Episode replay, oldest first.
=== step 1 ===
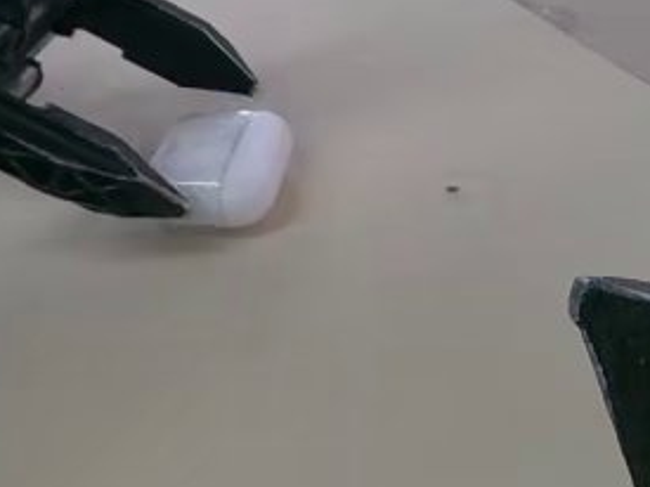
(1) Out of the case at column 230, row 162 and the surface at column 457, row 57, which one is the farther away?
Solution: surface at column 457, row 57
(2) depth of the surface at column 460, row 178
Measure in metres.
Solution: 0.30
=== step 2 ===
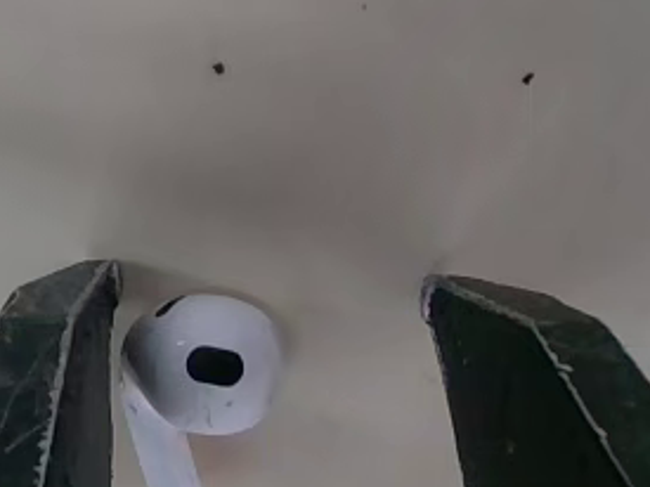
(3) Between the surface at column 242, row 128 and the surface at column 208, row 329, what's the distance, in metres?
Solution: 0.02
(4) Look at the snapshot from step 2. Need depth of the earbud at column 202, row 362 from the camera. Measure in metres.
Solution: 0.10
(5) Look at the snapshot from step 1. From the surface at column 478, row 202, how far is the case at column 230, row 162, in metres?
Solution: 0.08
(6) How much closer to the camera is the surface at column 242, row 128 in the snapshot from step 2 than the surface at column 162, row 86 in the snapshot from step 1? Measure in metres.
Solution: 0.27
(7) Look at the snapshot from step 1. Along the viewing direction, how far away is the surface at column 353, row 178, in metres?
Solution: 0.31
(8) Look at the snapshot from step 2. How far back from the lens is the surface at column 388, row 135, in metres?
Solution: 0.10
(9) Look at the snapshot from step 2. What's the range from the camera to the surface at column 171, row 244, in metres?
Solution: 0.10
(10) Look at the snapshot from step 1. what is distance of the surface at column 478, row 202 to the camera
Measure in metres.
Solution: 0.29
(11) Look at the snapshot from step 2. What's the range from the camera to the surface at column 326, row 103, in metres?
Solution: 0.10
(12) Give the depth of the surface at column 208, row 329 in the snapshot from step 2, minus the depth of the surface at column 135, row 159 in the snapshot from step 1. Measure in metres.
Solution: -0.16
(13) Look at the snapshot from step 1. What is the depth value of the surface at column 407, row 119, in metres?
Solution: 0.33
